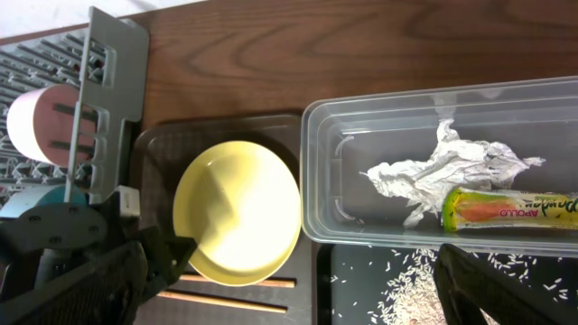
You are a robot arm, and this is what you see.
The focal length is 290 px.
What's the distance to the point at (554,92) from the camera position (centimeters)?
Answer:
Depth: 28 cm.
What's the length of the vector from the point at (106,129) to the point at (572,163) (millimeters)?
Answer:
It's about 566 mm.
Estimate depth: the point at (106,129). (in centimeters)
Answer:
Close to 42 cm.
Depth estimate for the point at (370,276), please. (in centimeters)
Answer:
The point at (370,276) sits about 34 cm away.
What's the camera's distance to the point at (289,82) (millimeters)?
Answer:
The depth is 406 mm.
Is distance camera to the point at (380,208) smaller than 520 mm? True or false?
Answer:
True.
